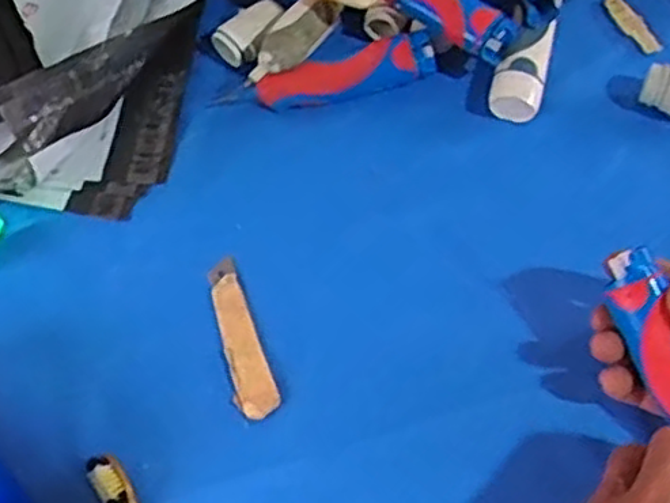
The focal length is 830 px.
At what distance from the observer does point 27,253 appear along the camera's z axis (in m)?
0.561

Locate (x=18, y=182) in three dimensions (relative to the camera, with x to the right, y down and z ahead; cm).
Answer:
(-21.8, -4.7, 57.9)

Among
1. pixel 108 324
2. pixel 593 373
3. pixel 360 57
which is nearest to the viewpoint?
pixel 593 373

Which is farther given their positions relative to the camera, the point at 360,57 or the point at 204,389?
the point at 360,57

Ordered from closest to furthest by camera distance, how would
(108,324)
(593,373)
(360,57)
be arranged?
1. (593,373)
2. (108,324)
3. (360,57)

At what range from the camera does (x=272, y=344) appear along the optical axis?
0.520 metres

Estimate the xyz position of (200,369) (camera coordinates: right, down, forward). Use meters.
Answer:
(-0.083, 0.073, 0.514)

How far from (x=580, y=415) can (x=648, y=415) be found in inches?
1.49

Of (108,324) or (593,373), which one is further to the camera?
(108,324)

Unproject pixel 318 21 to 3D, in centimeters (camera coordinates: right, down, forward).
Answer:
(-1.2, -16.4, 58.9)

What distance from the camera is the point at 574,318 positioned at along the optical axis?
0.505m

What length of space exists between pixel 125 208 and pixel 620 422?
0.346 m

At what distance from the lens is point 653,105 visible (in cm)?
56.0

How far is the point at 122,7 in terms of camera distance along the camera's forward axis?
2.066 feet

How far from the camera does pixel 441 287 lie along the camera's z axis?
20.91 inches

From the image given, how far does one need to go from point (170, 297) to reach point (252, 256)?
5.8cm

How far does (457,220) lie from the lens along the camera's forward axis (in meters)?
0.544

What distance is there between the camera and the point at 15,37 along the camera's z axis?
61.9 centimetres

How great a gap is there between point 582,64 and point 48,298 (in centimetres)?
39.9

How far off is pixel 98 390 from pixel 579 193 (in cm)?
33.2

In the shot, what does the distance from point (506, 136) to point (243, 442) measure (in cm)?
26.7

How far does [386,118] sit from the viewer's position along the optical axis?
22.64 inches
